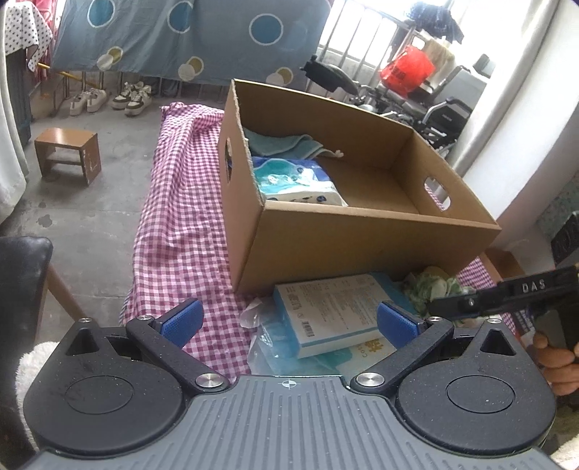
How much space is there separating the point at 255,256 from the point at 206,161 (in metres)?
0.231

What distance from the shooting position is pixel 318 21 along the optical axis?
4.202 ft

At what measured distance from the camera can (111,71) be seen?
3.955 ft

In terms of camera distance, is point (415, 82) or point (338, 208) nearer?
point (338, 208)

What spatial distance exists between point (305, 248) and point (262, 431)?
0.179 m

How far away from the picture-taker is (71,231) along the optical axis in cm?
69.7

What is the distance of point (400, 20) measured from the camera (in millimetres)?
1290

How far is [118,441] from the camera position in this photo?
32 mm

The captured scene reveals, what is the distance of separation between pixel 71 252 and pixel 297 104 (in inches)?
31.22

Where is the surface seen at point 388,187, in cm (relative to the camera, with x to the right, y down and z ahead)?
(18.7, -9.9, 49.6)

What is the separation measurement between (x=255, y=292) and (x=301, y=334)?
71 mm

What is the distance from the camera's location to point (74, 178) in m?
0.833

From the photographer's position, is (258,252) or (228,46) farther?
(228,46)

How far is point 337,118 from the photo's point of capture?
1.405ft

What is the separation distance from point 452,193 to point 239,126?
0.369 metres

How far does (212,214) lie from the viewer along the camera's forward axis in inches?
12.22

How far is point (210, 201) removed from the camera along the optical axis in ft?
1.062

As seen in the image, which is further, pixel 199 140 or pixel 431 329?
pixel 199 140

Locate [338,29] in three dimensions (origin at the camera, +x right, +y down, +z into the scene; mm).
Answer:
(311, -1380, 1375)

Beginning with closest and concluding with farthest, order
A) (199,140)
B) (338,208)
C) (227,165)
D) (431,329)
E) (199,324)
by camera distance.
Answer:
(431,329)
(199,324)
(338,208)
(227,165)
(199,140)

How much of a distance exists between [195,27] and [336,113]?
4.656 ft

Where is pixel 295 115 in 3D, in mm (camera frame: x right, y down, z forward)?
(8, -198, 407)

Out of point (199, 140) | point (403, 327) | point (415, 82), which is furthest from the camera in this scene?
point (415, 82)
